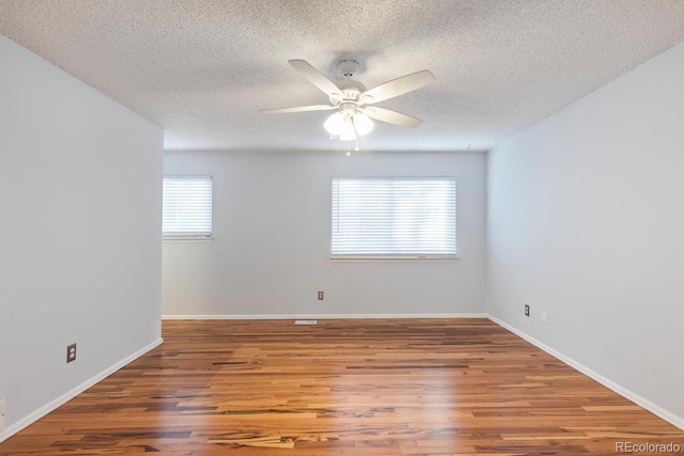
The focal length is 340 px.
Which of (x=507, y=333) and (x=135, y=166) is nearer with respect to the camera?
(x=135, y=166)

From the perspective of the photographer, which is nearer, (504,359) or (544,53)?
(544,53)

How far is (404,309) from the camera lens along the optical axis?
4.64 meters

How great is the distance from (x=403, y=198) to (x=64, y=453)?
157 inches

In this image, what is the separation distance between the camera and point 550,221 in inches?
127

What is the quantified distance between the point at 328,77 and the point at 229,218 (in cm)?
273

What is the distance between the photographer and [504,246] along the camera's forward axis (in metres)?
4.15

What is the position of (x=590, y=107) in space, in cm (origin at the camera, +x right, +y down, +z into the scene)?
(195, -95, 271)

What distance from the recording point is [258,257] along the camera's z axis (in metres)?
4.59

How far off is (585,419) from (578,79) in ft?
7.40

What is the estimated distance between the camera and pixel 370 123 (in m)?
2.27

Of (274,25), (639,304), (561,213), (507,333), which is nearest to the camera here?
(274,25)

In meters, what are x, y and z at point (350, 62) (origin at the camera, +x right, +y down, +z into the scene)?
(0.05, -1.04, 2.16)

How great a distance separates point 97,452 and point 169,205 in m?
3.32

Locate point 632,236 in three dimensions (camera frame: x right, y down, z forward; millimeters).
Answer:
(1949, 57, 2316)

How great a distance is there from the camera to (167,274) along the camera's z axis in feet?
14.9

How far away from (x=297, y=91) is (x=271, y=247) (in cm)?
243

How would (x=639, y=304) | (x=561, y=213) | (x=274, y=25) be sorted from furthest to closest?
1. (x=561, y=213)
2. (x=639, y=304)
3. (x=274, y=25)

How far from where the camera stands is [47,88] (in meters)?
2.20

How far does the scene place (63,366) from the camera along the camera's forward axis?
90.7 inches

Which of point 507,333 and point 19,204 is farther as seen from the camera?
point 507,333

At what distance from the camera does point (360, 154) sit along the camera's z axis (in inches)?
184

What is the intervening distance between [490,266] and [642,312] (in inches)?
91.3
